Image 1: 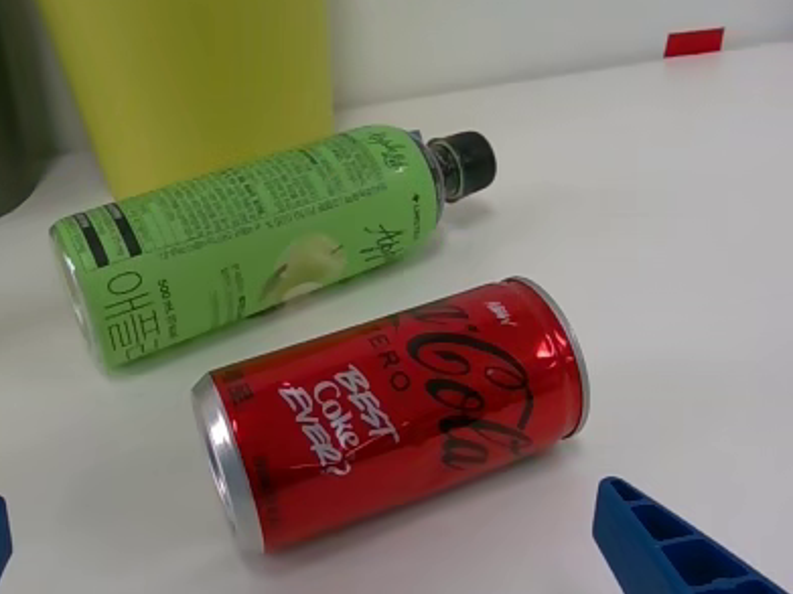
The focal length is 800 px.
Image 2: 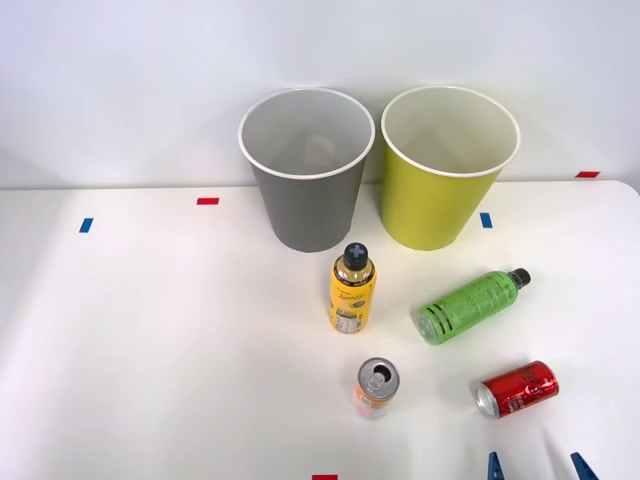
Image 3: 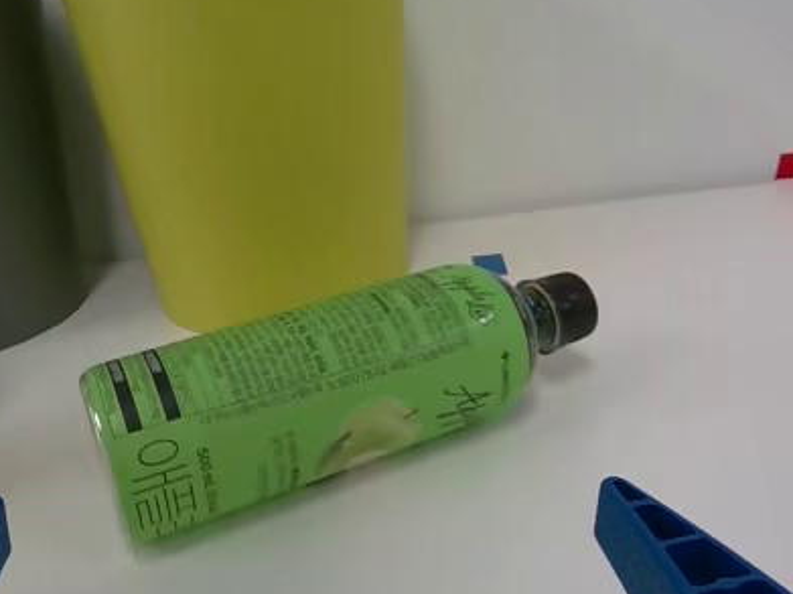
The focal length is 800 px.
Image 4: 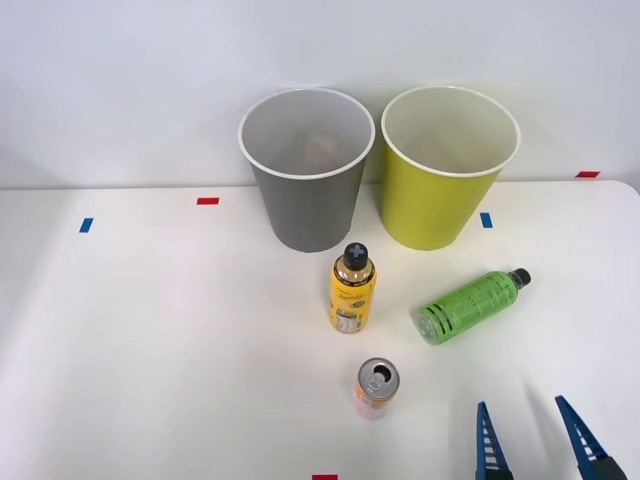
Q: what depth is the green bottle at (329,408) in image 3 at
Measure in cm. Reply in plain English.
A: About 27.3 cm from the camera.
